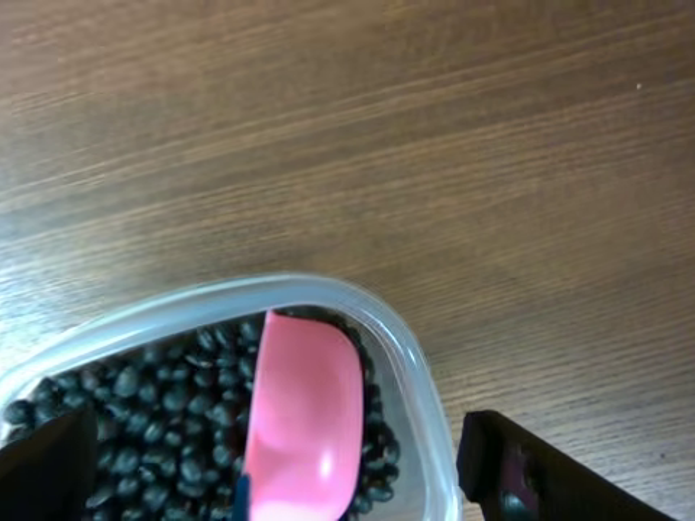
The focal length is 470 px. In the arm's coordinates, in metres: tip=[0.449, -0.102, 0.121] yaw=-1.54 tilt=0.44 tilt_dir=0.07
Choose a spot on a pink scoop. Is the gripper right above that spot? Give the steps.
Pink scoop: pixel (307, 397)
Going straight down, the gripper lands at: (288, 370)
Offset right in the picture ≈ 0.006 m
Offset up in the picture ≈ -0.007 m
Picture right, in the arm's axes = (cos(yaw), sin(yaw)) = (cos(-1.54), sin(-1.54)) = (0.031, -1.000)
Picture up, in the arm's axes = (-sin(yaw), cos(yaw)) = (1.000, 0.031)
Move = offset right * picture right + offset up * picture up = 0.006 * (0.031, -1.000) + (-0.007) * (1.000, 0.031) = (-0.007, -0.006) m
Target = tip + move = (0.449, -0.102) + (-0.007, -0.006) = (0.442, -0.108) m
Distance to move = sqrt((-0.007)^2 + (-0.006)^2) = 0.009 m
Lined up (within 0.02 m)? 0.009 < 0.02, so yes
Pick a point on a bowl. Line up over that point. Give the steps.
Bowl: pixel (204, 304)
Going straight down, the gripper lands at: (288, 370)
Offset right in the picture ≈ -0.027 m
Offset up in the picture ≈ 0.021 m
Picture right, in the arm's axes = (cos(yaw), sin(yaw)) = (cos(-1.54), sin(-1.54)) = (0.031, -1.000)
Picture up, in the arm's axes = (-sin(yaw), cos(yaw)) = (1.000, 0.031)
Move = offset right * picture right + offset up * picture up = -0.027 * (0.031, -1.000) + 0.021 * (1.000, 0.031) = (0.020, 0.028) m
Target = tip + move = (0.449, -0.102) + (0.020, 0.028) = (0.469, -0.074) m
Distance to move = sqrt(0.020^2 + 0.028^2) = 0.034 m
Lined up already (within 0.02 m)? 0.034 >= 0.02, so no
